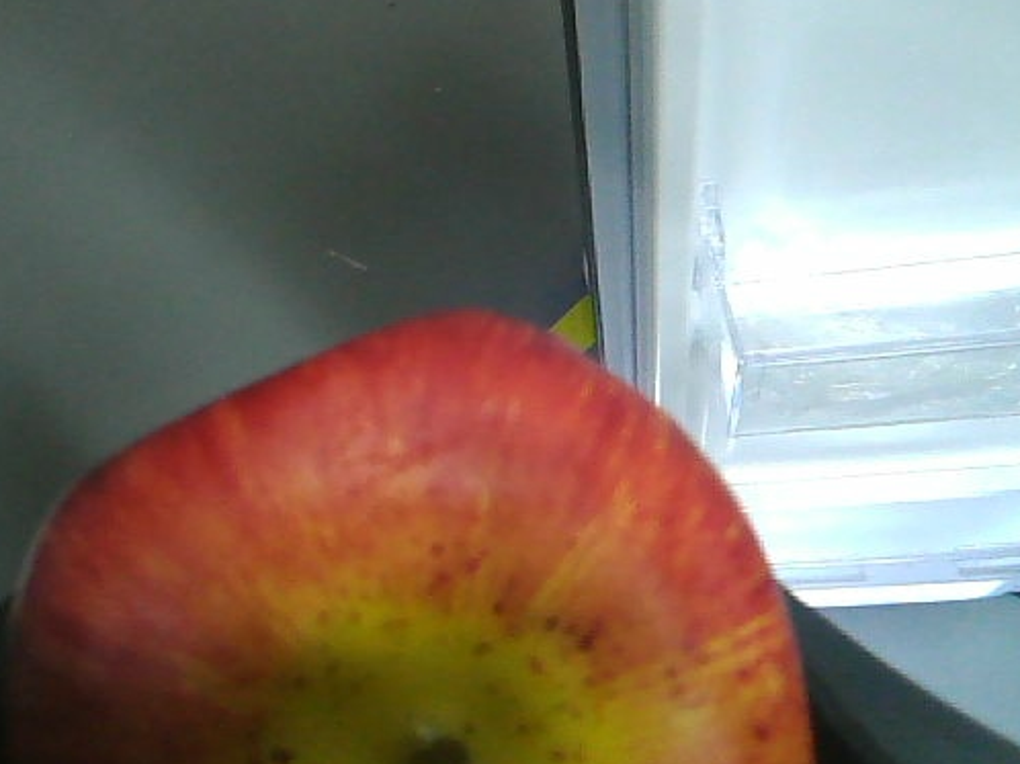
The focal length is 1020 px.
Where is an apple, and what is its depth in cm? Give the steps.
Location: (422, 607)
Endpoints: (17, 592), (781, 592)
Size in the image = 781 - 17 = 764 px
Real size ≈ 6.4 cm
Depth = focal length · real size / size in the image = 1020 · 6.4 / 764 = 8.5 cm
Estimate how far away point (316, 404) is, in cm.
8.5
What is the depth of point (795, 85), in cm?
32.0
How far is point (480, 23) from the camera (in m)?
1.541
